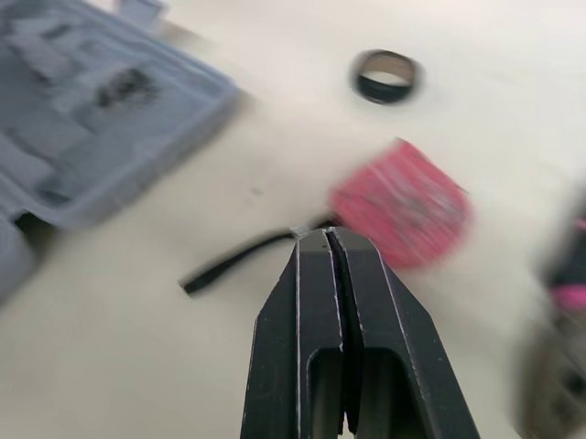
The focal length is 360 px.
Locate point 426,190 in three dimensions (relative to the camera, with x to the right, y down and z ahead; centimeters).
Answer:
(6.7, -1.5, 18.2)

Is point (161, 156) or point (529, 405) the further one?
point (161, 156)

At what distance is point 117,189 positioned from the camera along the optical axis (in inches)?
6.97

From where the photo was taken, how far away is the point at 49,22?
0.848 ft

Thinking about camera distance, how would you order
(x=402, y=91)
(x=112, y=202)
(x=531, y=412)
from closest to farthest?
(x=531, y=412) → (x=112, y=202) → (x=402, y=91)

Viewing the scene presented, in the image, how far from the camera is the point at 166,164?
0.20 m

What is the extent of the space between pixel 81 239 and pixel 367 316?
156 millimetres

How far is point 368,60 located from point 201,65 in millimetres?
119

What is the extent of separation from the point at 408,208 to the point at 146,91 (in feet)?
0.58

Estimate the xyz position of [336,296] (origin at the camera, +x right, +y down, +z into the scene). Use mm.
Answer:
(8, 14, 66)

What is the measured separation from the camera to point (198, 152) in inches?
8.11

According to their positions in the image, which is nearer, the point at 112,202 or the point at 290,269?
the point at 290,269

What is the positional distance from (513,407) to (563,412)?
0.01 metres

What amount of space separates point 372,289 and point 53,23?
0.31 meters

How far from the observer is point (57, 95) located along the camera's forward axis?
0.733 ft

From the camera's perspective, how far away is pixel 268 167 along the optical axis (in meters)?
0.20

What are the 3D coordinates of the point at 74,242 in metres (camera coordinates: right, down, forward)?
(-0.103, 0.010, 0.167)

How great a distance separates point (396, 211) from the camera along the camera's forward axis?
173mm

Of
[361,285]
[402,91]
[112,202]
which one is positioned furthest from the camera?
[402,91]

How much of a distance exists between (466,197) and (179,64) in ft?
0.64

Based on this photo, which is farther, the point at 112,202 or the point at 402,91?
the point at 402,91

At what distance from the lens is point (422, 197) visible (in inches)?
7.08

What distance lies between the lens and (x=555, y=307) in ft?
0.51
